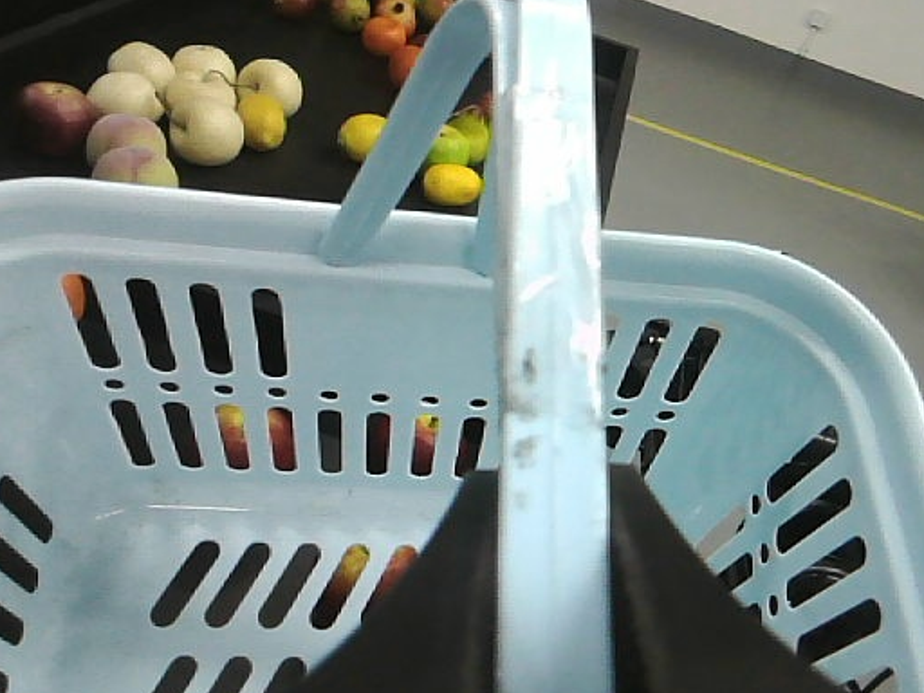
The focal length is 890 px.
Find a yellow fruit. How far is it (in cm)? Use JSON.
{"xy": [365, 123], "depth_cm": 113.4}
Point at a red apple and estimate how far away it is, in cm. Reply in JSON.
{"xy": [56, 114], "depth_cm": 92.7}
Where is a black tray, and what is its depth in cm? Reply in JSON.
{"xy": [213, 2], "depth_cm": 145.8}
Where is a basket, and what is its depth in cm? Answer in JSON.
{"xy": [165, 562], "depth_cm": 33.3}
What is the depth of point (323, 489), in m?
0.349
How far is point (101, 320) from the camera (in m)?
0.294
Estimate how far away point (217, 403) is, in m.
0.302
